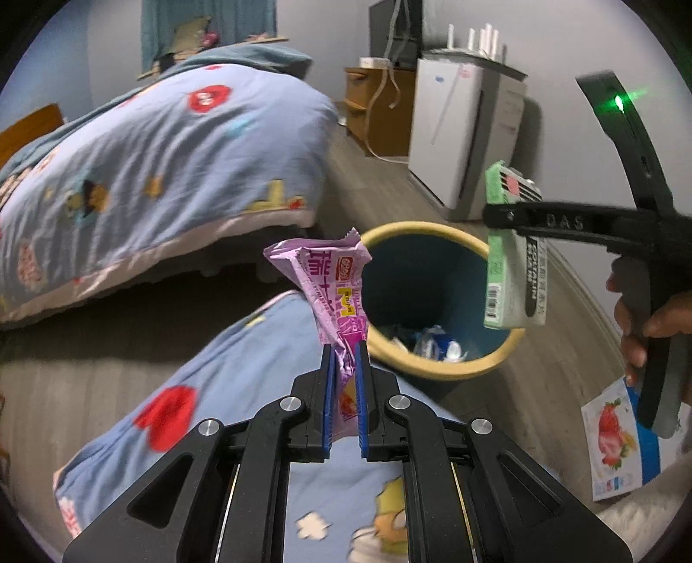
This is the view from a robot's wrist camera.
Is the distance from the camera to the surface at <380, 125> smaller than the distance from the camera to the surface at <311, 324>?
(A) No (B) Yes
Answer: A
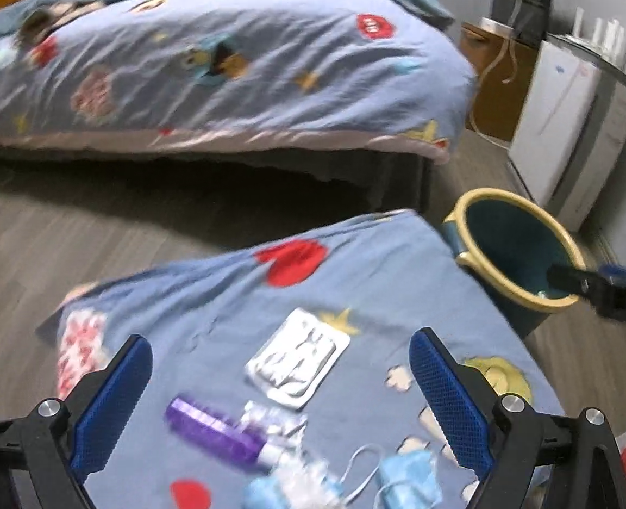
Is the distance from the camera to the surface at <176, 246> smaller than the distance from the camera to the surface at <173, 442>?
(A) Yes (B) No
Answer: B
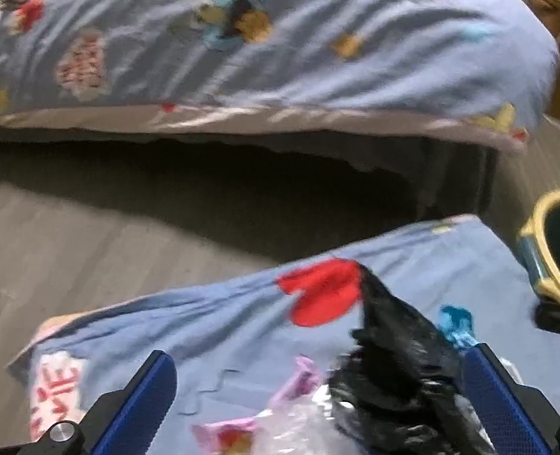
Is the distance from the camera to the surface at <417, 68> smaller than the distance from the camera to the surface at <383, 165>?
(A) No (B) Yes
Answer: B
